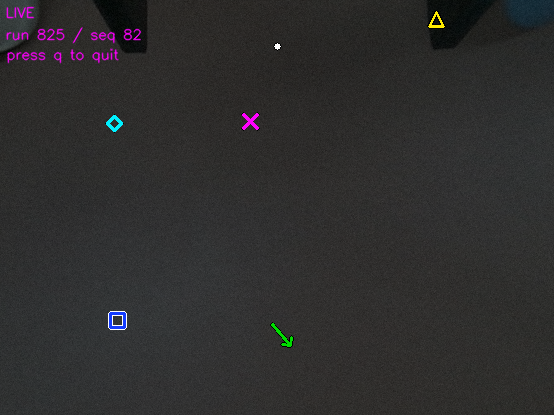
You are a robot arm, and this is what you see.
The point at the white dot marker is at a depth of 545 mm.
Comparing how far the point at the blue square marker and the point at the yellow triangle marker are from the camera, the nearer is the point at the yellow triangle marker.
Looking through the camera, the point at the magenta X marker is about 538 mm away.
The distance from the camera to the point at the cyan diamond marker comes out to 525 mm.
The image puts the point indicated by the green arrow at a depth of 527 mm.
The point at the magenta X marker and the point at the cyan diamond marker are 151 mm apart.
